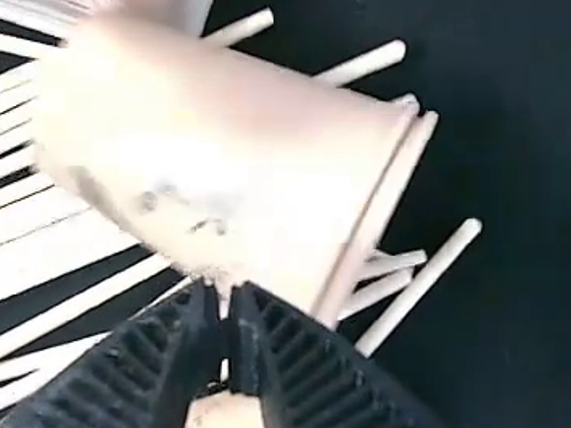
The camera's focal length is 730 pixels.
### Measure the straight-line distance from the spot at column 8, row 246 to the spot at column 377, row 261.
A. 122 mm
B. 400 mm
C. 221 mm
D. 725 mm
A.

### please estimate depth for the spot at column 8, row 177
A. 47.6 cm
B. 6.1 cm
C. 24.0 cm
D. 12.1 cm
C.

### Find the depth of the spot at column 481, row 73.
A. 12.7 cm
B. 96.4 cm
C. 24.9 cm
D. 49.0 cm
C.

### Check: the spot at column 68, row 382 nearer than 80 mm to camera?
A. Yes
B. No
B.

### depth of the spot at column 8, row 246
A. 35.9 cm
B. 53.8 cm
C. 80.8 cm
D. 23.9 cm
D.

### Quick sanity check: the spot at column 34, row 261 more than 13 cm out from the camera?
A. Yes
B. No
A.

